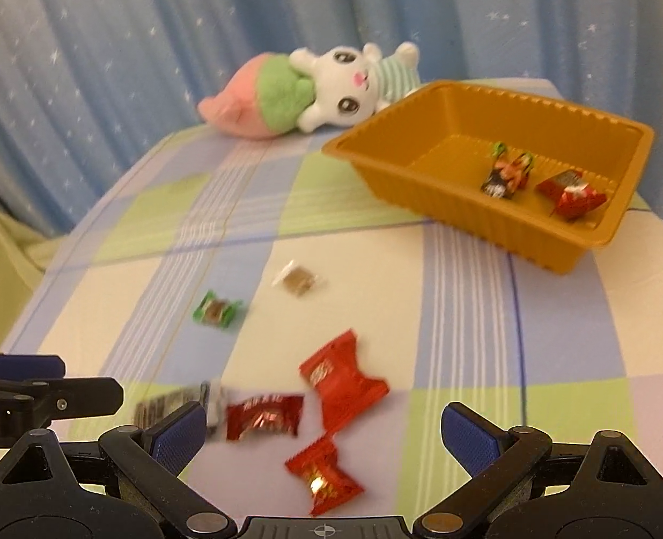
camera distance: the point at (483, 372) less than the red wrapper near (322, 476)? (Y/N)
N
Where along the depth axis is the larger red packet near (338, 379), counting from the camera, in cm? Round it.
24 cm
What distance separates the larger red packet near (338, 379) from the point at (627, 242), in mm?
277 mm
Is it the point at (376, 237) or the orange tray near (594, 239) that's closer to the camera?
the orange tray near (594, 239)
